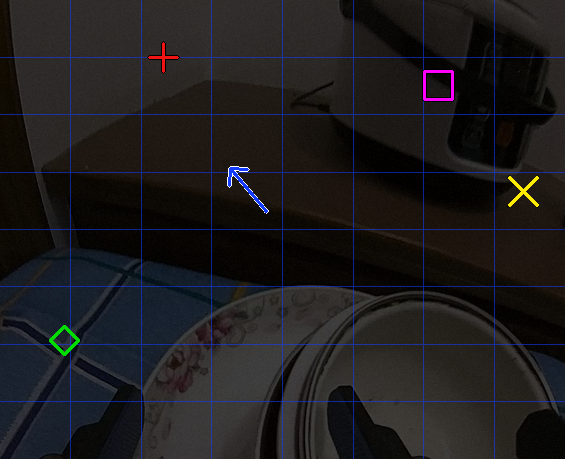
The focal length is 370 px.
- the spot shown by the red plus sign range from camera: 0.45m.
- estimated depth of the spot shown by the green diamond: 0.18m.
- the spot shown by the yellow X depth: 0.41m.
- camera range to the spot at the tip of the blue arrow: 0.30m.
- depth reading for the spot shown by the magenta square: 0.25m.
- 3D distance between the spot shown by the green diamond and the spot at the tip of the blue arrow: 0.19m.
